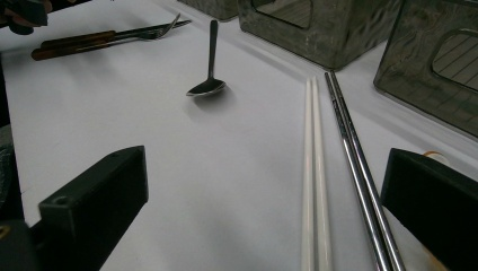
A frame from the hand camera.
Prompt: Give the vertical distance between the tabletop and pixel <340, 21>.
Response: Its height is 48 millimeters.

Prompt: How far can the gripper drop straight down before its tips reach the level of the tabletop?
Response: The tips are 54 millimeters up.

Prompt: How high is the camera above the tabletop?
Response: It's 142 millimeters up.

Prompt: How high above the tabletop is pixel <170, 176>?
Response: It's 0 millimeters up.

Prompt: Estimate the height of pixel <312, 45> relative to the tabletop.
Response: Its height is 19 millimeters.

